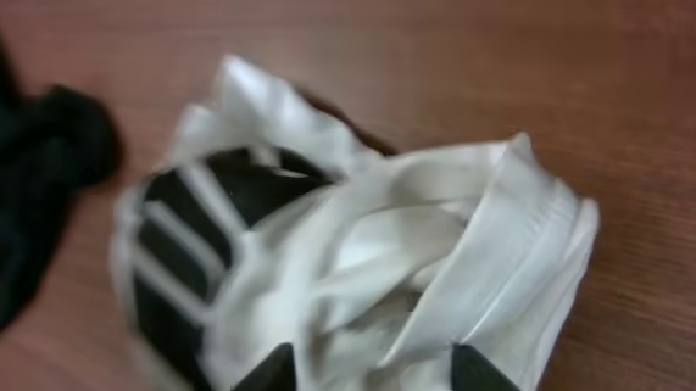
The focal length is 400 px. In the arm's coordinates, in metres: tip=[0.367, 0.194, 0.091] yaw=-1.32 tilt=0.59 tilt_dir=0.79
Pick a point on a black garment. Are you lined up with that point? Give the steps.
Black garment: at (57, 145)
Where the gripper would land: (406, 343)
Gap right in the picture ~ -0.274 m
Gap up in the picture ~ 0.097 m
Picture right, in the arm's axes = (cos(yaw), sin(yaw)) = (cos(-1.32), sin(-1.32)) = (0.248, -0.969)
Picture up, in the arm's axes = (-sin(yaw), cos(yaw)) = (0.969, 0.248)
Move = gap right * picture right + gap up * picture up = -0.274 * (0.248, -0.969) + 0.097 * (0.969, 0.248) = (0.026, 0.290) m
Goal = tip + move = (0.367, 0.194) + (0.026, 0.290) = (0.393, 0.484) m
Length of the move = sqrt(0.026**2 + 0.290**2) = 0.291 m
Lined up (within 0.02 m)? 0.291 >= 0.02, so no
